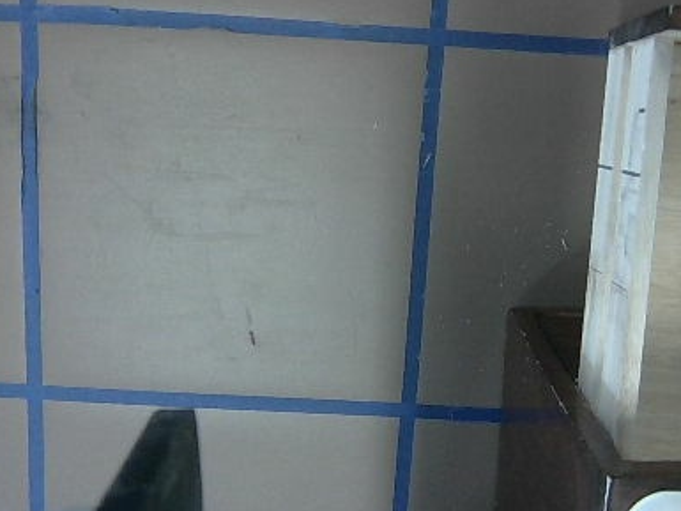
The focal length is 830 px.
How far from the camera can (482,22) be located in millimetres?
476

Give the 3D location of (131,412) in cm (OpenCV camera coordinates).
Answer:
(-13.3, 10.0, 54.4)

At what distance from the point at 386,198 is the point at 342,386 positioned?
125 millimetres

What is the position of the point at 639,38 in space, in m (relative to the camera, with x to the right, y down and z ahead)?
(0.125, -0.091, 0.335)

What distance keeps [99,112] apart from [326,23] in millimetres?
145

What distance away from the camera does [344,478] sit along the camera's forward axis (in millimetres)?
550

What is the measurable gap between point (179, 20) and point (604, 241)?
0.274m

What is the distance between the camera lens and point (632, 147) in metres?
0.342

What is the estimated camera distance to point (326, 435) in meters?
0.543

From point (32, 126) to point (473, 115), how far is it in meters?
0.263

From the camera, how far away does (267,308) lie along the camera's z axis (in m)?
0.524

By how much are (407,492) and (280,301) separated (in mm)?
154

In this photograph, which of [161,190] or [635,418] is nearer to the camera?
[635,418]

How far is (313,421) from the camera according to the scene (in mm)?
541

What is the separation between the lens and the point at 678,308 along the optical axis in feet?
1.266

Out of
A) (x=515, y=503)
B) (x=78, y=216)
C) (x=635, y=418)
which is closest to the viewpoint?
(x=635, y=418)

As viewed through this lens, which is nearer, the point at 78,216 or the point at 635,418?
the point at 635,418

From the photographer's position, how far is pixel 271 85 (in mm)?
490

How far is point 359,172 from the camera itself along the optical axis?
501mm

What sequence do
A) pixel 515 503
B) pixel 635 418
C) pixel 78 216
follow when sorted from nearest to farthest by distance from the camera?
pixel 635 418
pixel 515 503
pixel 78 216

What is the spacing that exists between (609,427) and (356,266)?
0.664 ft

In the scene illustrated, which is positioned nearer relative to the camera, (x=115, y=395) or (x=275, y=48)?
(x=275, y=48)

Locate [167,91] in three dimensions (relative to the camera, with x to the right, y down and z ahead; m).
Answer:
(-0.103, -0.098, 0.493)
